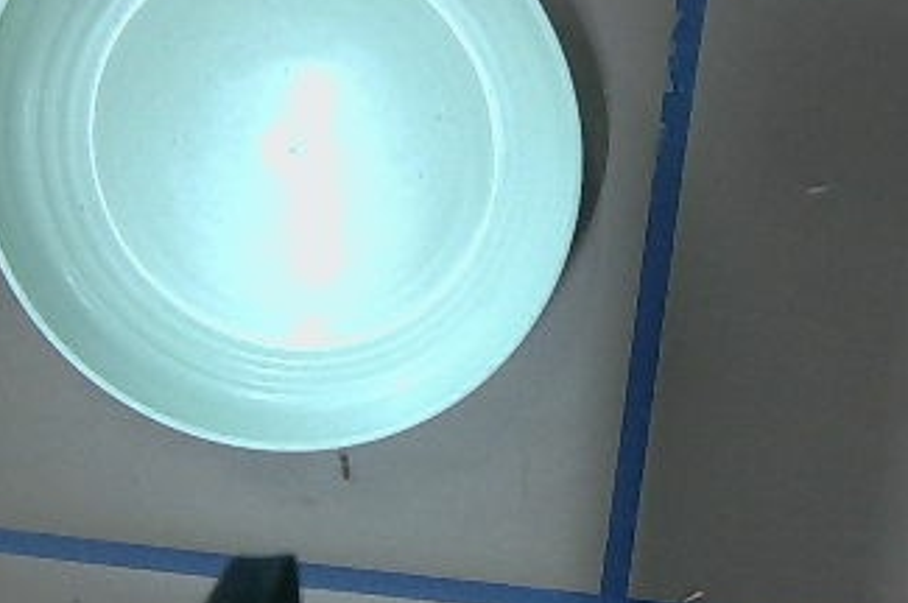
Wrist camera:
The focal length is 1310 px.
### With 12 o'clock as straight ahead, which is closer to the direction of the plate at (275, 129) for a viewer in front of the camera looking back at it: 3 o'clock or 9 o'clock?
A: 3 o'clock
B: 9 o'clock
A

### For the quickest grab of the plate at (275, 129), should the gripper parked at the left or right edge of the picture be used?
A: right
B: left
B

